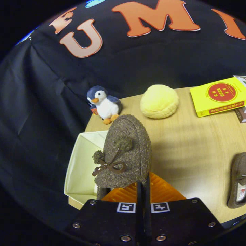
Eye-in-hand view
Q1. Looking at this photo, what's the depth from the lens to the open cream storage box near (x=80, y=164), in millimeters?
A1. 377 millimeters

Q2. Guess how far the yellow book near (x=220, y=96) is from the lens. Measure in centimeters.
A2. 32.0 centimeters

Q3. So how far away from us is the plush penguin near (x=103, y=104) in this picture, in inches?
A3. 22.5 inches

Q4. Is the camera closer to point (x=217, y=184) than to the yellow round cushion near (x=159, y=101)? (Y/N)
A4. Y

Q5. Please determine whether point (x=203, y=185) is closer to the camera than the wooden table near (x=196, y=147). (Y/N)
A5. Y

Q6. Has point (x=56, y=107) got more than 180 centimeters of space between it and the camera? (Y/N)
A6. N

